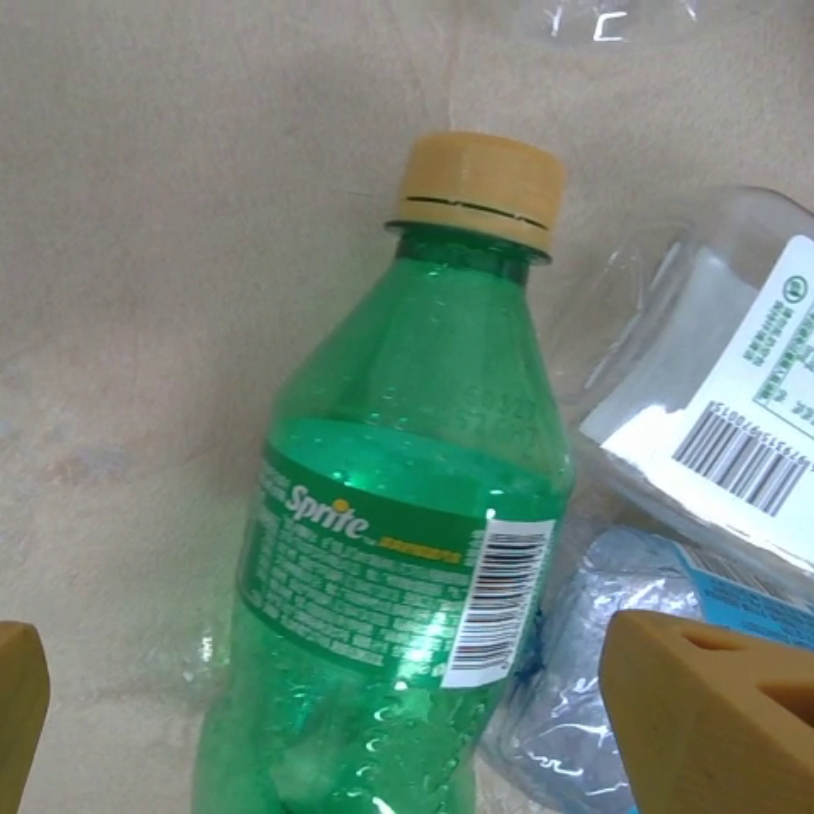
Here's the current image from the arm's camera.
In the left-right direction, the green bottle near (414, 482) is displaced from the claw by 0.6 in to the right.
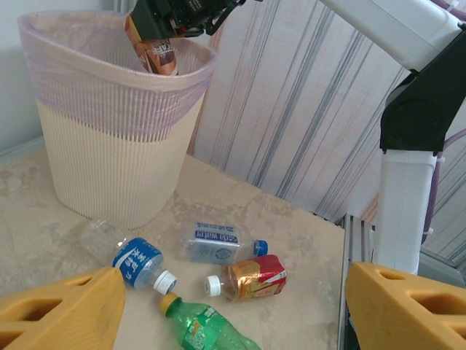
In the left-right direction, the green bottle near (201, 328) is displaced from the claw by 1.5 in to the left.
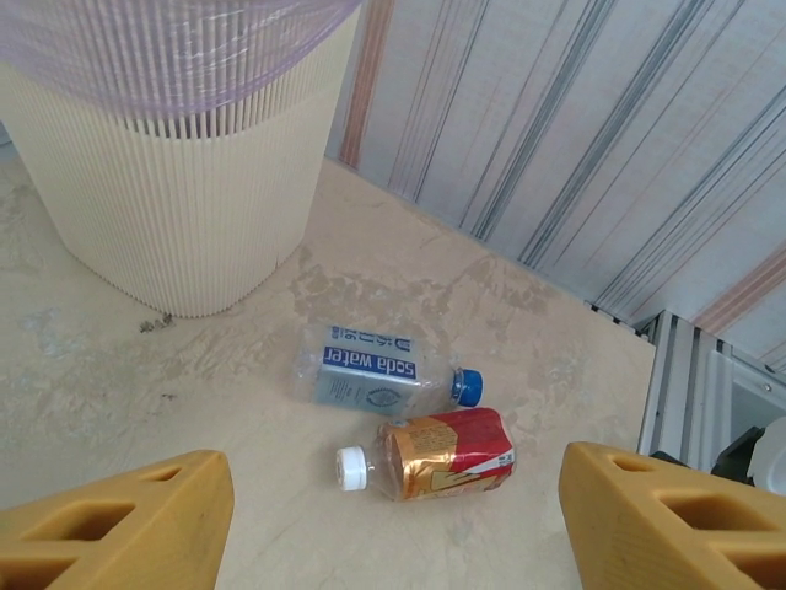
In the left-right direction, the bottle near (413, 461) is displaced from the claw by 0.6 in to the right.
